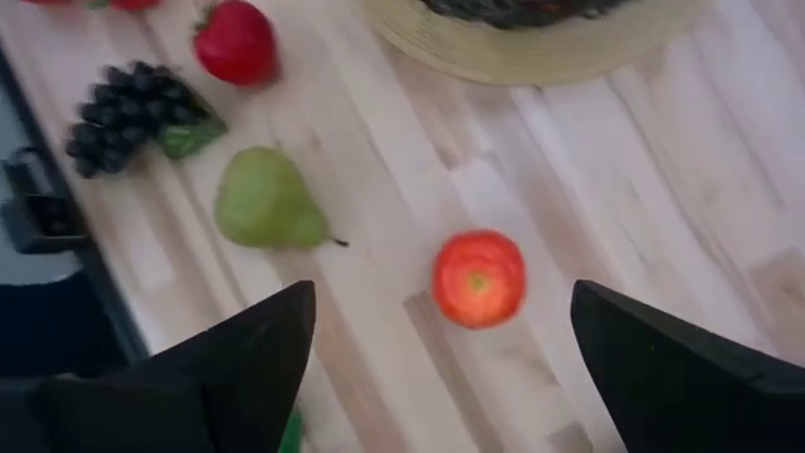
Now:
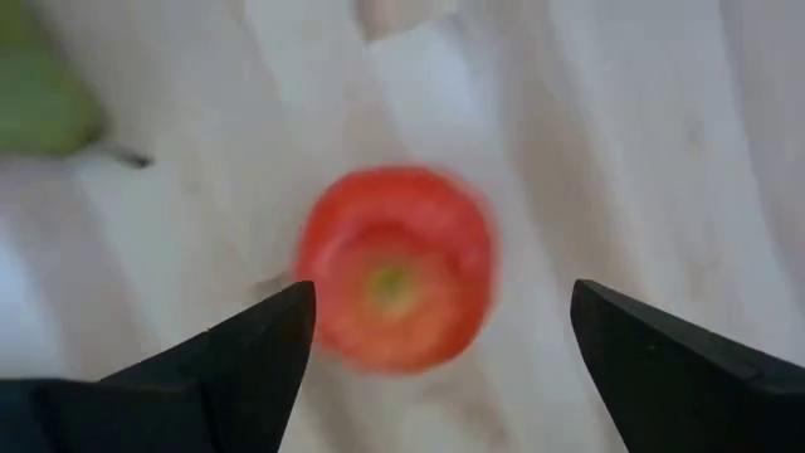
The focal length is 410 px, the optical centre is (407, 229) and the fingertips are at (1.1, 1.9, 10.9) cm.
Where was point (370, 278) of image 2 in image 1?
[468, 280]
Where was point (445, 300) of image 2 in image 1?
[503, 286]
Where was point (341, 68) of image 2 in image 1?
[437, 186]
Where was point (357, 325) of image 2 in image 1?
[464, 302]
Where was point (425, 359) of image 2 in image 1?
[496, 317]
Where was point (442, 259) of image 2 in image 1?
[498, 268]
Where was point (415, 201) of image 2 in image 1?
[486, 245]
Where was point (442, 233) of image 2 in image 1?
[497, 257]
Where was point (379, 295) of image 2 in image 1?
[473, 287]
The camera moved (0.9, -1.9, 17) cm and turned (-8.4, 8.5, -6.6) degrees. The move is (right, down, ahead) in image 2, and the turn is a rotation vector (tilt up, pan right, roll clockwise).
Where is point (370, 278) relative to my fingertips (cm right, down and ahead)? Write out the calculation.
Same point in image 1: (468, 280)
Lens distortion: small
Without the rotation = (468, 280) rotated by (8.4, -8.5, 6.6) degrees = (404, 223)
Parallax in y = 223 − 278 = -55 px
Pixels from centre = 223 − 229 = -6 px
Depth = (focal length × move down − pixels from centre × move ahead) ÷ parallax = (410 × (-1.9) − (-6) × 17) ÷ (-55) = (-779 − (-102)) ÷ (-55) = -677 ÷ (-55) = 12.3 cm
Right of the camera = (x − centre x) × depth ÷ focal length = (370 − 407) × 12.3 ÷ 410 = -1.1 cm
Down from the camera = (y − centre y) × depth ÷ focal length = (278 − 229) × 12.3 ÷ 410 = 1.5 cm
Offset = (right, down, depth) − fingertips = (-1.1, 1.5, 12.3) − (1.1, 1.9, 10.9) = (-2.2, -0.4, 1.4) cm
Between the fingers? maybe
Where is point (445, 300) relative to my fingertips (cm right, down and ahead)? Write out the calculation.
Same point in image 1: (503, 286)
Lens distortion: small
Without the rotation = (503, 286) rotated by (8.4, -8.5, 6.6) degrees = (436, 232)
Parallax in y = 232 − 300 = -68 px
Pixels from centre = 232 − 229 = 3 px
Depth = (focal length × move down − pixels from centre × move ahead) ÷ parallax = (410 × (-1.9) − 3 × 17) ÷ (-68) = (-779 − 51) ÷ (-68) = -830 ÷ (-68) = 12.2 cm
Right of the camera = (x − centre x) × depth ÷ focal length = (445 − 407) × 12.2 ÷ 410 = 1.1 cm
Down from the camera = (y − centre y) × depth ÷ focal length = (300 − 229) × 12.2 ÷ 410 = 2.1 cm
Offset = (right, down, depth) − fingertips = (1.1, 2.1, 12.2) − (1.1, 1.9, 10.9) = (0.0, 0.2, 1.3) cm
Between the fingers? maybe
